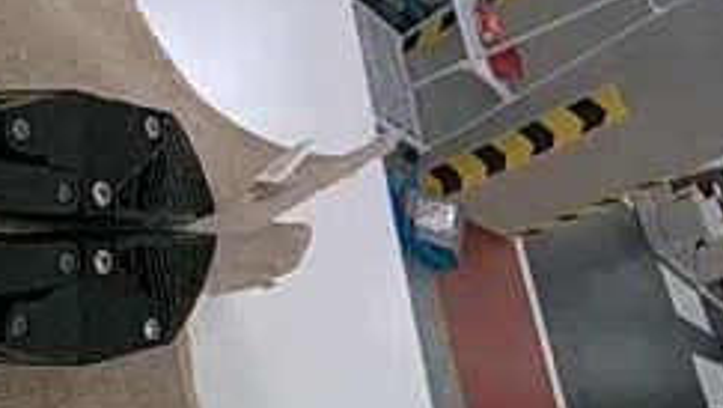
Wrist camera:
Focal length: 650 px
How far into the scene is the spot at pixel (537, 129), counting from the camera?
2.21m
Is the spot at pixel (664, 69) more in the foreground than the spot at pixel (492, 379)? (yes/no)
yes
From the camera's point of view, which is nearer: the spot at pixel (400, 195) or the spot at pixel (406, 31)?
the spot at pixel (400, 195)
